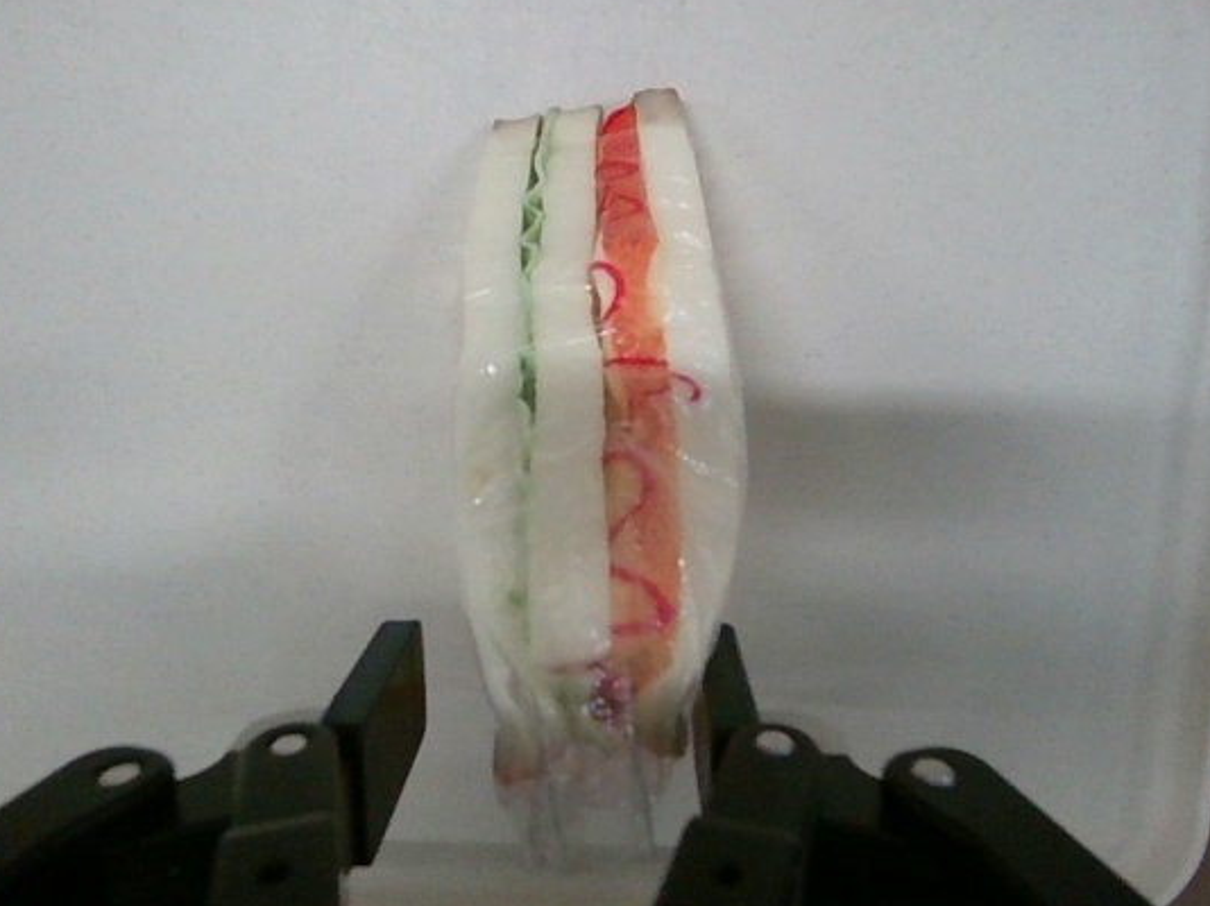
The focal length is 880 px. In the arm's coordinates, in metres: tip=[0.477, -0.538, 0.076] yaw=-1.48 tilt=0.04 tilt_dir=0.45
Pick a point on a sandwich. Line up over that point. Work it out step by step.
Sandwich: pixel (599, 438)
Spot straight below the gripper: (561, 662)
Error right in the picture ≈ 0.008 m
Error up in the picture ≈ 0.044 m
Picture right, in the arm's axes = (cos(yaw), sin(yaw)) = (cos(-1.48), sin(-1.48)) = (0.091, -0.996)
Picture up, in the arm's axes = (-sin(yaw), cos(yaw)) = (0.996, 0.091)
Move = error right · picture right + error up · picture up = 0.008 · (0.091, -0.996) + 0.044 · (0.996, 0.091) = (0.045, -0.004) m
Target = tip + move = (0.477, -0.538) + (0.045, -0.004) = (0.522, -0.542) m
Distance to move = √(0.045² + (-0.004)²) = 0.045 m
Lined up before moving (within 0.02 m)? 0.045 ≥ 0.02, so no
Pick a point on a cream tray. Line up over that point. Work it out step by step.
Cream tray: pixel (168, 279)
Spot straight below the gripper: (561, 662)
Error right in the picture ≈ -0.104 m
Error up in the picture ≈ 0.071 m
Picture right, in the arm's axes = (cos(yaw), sin(yaw)) = (cos(-1.48), sin(-1.48)) = (0.091, -0.996)
Picture up, in the arm's axes = (-sin(yaw), cos(yaw)) = (0.996, 0.091)
Move = error right · picture right + error up · picture up = -0.104 · (0.091, -0.996) + 0.071 · (0.996, 0.091) = (0.061, 0.110) m
Target = tip + move = (0.477, -0.538) + (0.061, 0.110) = (0.538, -0.428) m
Distance to move = √(0.061² + 0.110²) = 0.126 m
Lined up before moving (within 0.02 m)? 0.126 ≥ 0.02, so no
